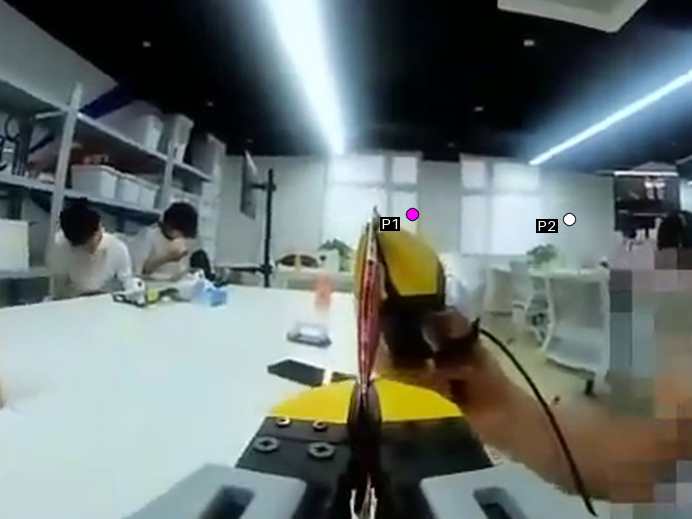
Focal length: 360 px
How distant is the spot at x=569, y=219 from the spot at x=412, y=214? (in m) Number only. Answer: 2.65
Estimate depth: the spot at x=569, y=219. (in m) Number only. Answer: 5.04
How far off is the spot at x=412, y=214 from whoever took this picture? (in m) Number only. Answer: 5.53
